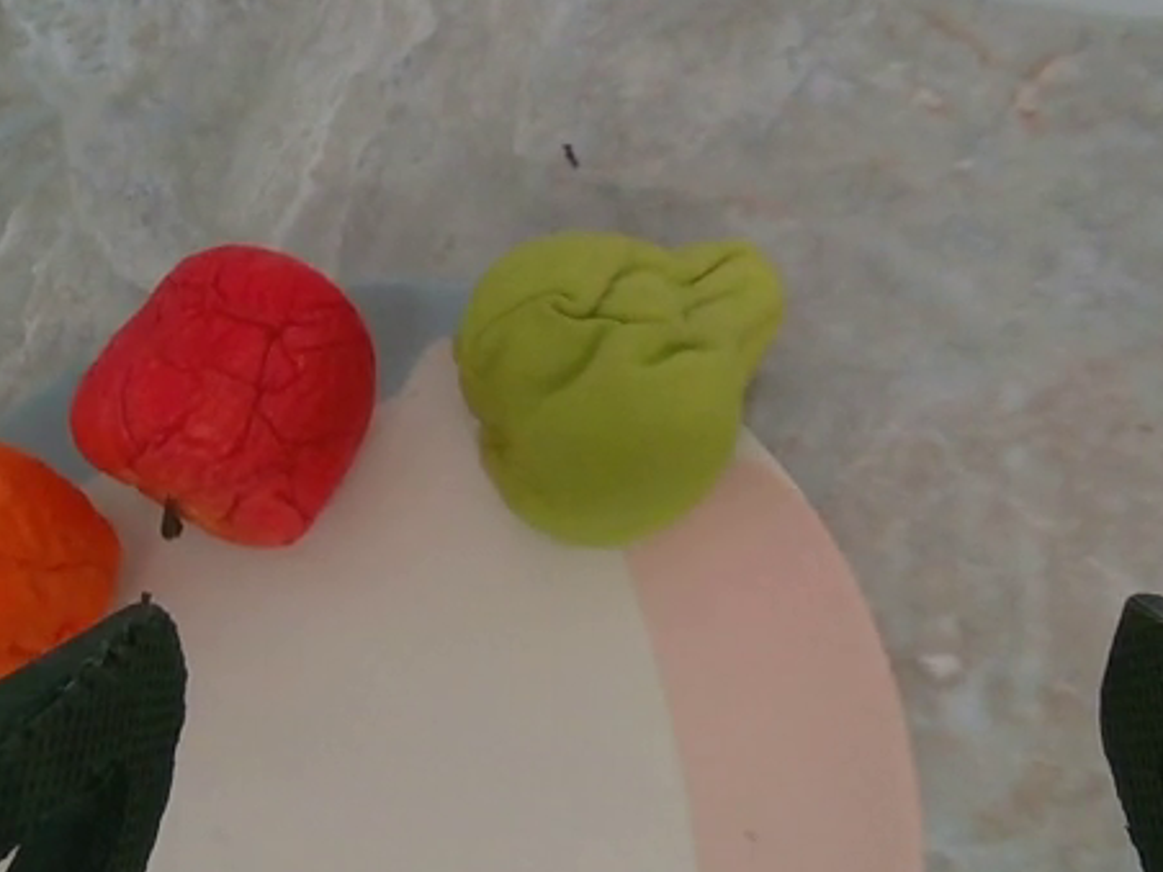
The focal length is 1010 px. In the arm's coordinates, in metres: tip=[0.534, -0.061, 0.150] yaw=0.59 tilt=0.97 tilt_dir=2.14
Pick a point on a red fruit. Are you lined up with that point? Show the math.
Red fruit: pixel (230, 405)
Going straight down, the gripper lands at: (625, 765)
Error right in the picture ≈ -0.079 m
Error up in the picture ≈ 0.063 m
Picture right, in the arm's axes = (cos(yaw), sin(yaw)) = (cos(0.59), sin(0.59)) = (0.831, 0.556)
Picture up, in the arm's axes = (-sin(yaw), cos(yaw)) = (-0.556, 0.831)
Move = error right × picture right + error up × picture up = -0.079 × (0.831, 0.556) + 0.063 × (-0.556, 0.831) = (-0.101, 0.008) m
New position = tip + move = (0.534, -0.061) + (-0.101, 0.008) = (0.433, -0.053) m
Length of the move = √((-0.101)² + 0.008²) = 0.101 m
Lined up (within 0.02 m)? 0.101 ≥ 0.02, so no
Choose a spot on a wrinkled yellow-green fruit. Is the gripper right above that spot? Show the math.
Wrinkled yellow-green fruit: pixel (608, 348)
Going straight down, the gripper lands at: (625, 765)
Error right in the picture ≈ -0.004 m
Error up in the picture ≈ 0.071 m
Picture right, in the arm's axes = (cos(yaw), sin(yaw)) = (cos(0.59), sin(0.59)) = (0.831, 0.556)
Picture up, in the arm's axes = (-sin(yaw), cos(yaw)) = (-0.556, 0.831)
Move = error right × picture right + error up × picture up = -0.004 × (0.831, 0.556) + 0.071 × (-0.556, 0.831) = (-0.043, 0.057) m
New position = tip + move = (0.534, -0.061) + (-0.043, 0.057) = (0.491, -0.004) m
Length of the move = √((-0.043)² + 0.057²) = 0.071 m
Lined up (within 0.02 m)? 0.071 ≥ 0.02, so no
